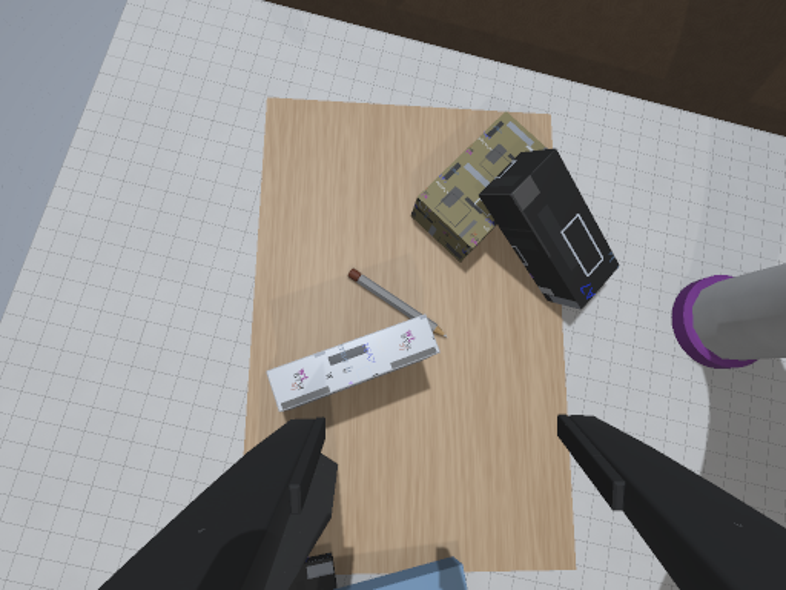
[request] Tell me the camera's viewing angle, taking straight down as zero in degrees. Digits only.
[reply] 12
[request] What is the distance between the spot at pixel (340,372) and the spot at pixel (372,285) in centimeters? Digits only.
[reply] 12.1
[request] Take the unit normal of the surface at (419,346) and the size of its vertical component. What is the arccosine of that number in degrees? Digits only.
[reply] 0
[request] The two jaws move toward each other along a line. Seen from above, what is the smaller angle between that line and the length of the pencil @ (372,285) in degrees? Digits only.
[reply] 34
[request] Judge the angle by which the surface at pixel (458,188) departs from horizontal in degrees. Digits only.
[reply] 0
